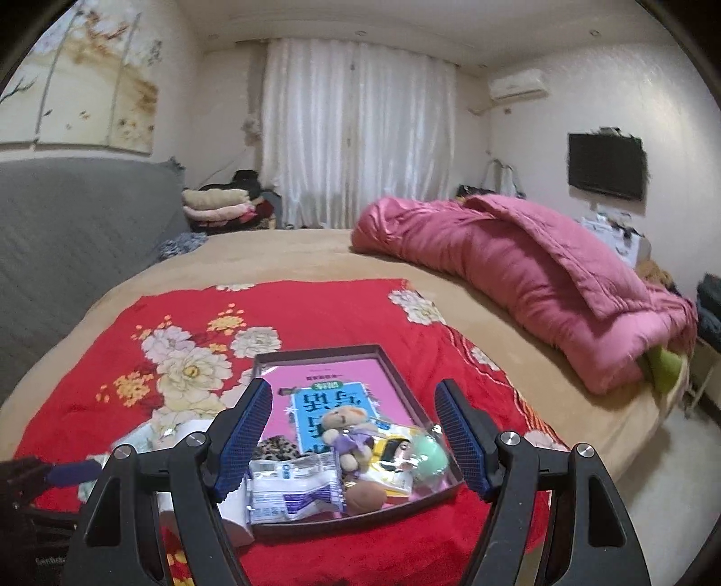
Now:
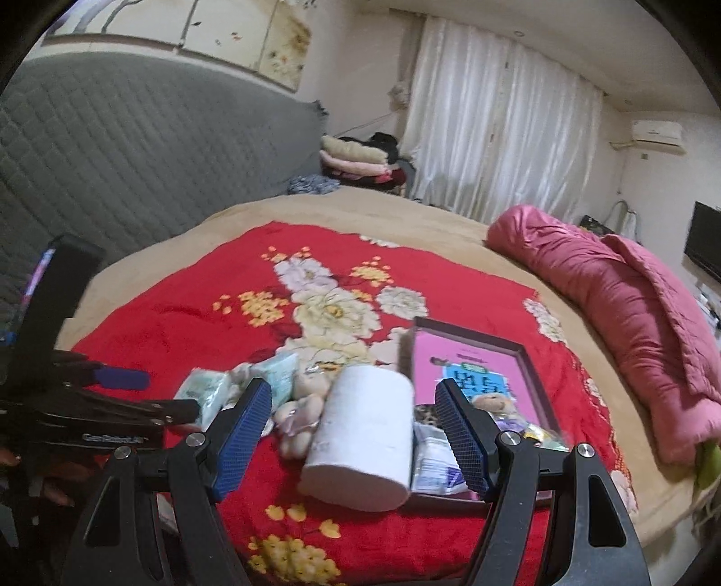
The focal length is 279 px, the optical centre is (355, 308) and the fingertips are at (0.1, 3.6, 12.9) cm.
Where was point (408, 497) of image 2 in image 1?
[250, 530]
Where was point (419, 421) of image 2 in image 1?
[257, 457]
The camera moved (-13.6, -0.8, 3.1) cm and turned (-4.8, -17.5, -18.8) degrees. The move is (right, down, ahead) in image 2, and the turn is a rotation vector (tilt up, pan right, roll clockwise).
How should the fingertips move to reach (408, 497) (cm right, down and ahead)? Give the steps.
In image 1: (250, 530)
Lens distortion: too large to triangulate
Depth: about 18.7 cm
Right of the camera: about 4.3 cm
Down from the camera: about 15.5 cm
From the fingertips = (right, down, depth) - fingertips = (4.3, 15.5, 18.7) - (0.1, 3.6, 12.9) = (4.2, 11.9, 5.8) cm
Would closing now pinch that exact spot? no
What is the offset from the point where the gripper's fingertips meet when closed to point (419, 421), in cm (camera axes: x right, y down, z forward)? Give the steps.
In image 1: (257, 457)
Lens distortion: too large to triangulate
Depth: about 27.6 cm
Right of the camera: about 6.9 cm
Down from the camera: about 12.1 cm
From the fingertips = (right, down, depth) - fingertips = (6.9, 12.1, 27.6) - (0.1, 3.6, 12.9) = (6.8, 8.5, 14.7) cm
Would closing now pinch that exact spot? no
